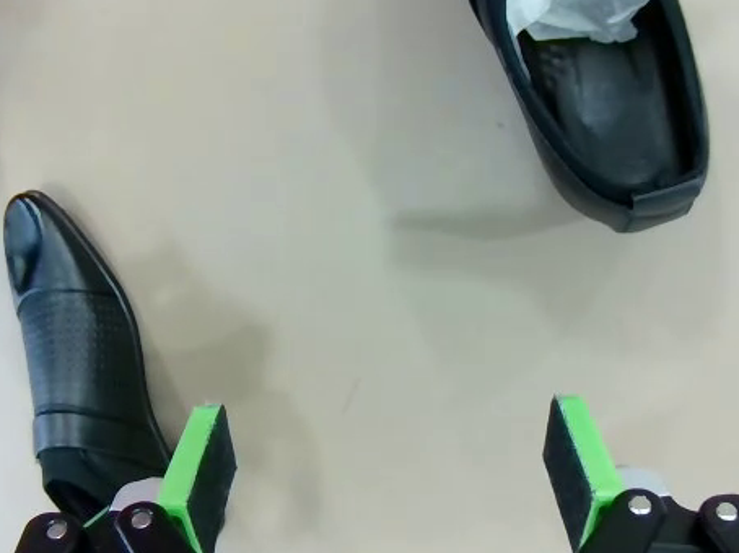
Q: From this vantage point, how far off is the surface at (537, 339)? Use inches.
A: 11.9 in.
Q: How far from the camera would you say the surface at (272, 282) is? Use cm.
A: 33.3 cm.
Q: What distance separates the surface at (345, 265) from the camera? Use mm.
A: 319 mm.
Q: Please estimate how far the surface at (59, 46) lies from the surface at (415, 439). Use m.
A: 0.335 m.
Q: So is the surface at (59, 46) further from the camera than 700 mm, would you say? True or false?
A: False.
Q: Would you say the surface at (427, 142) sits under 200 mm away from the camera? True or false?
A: False.
